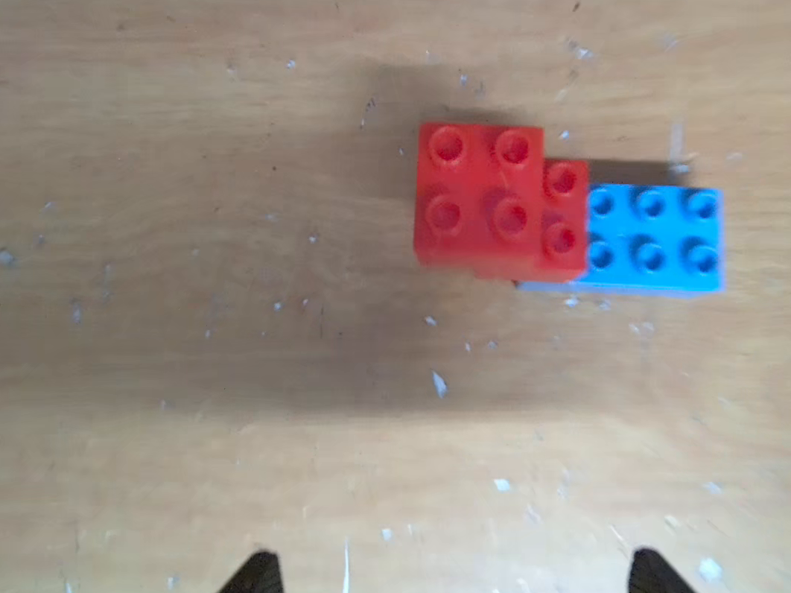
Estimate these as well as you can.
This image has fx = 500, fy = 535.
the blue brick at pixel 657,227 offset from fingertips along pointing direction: 92 millimetres.
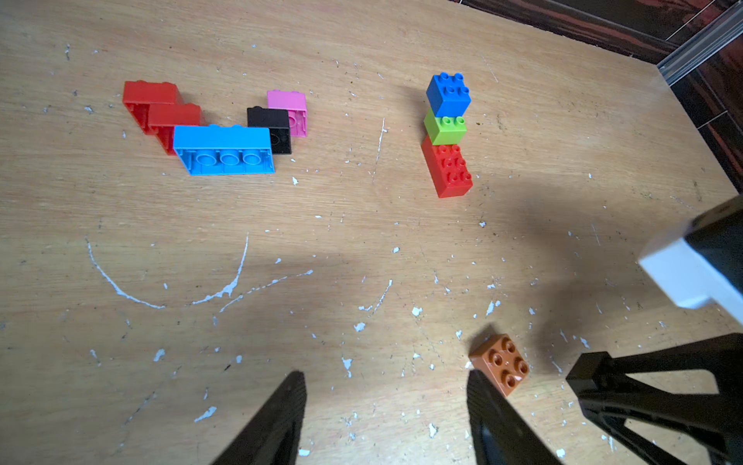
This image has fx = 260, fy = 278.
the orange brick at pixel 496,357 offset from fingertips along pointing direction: 80 millimetres.
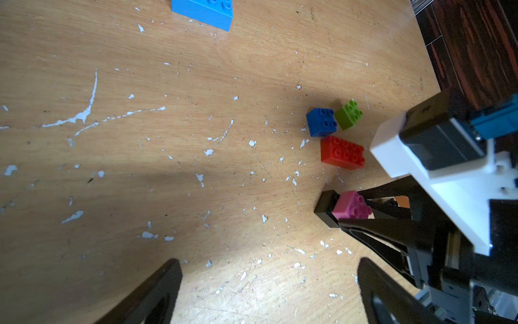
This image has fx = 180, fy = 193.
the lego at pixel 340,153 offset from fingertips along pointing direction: 159 millimetres.
